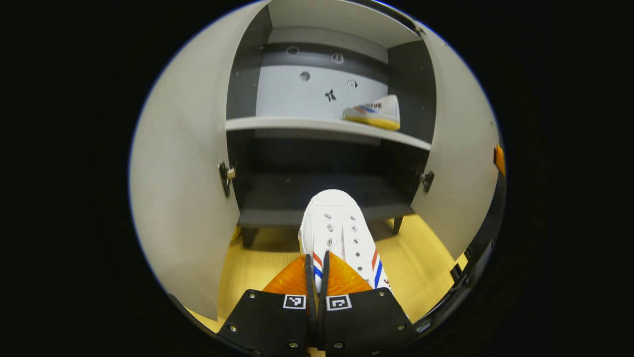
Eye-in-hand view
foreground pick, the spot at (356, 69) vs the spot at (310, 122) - The spot at (310, 122).
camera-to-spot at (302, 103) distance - 0.404 m.
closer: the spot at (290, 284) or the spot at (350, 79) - The spot at (290, 284).
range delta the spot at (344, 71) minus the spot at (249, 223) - 0.087 m.
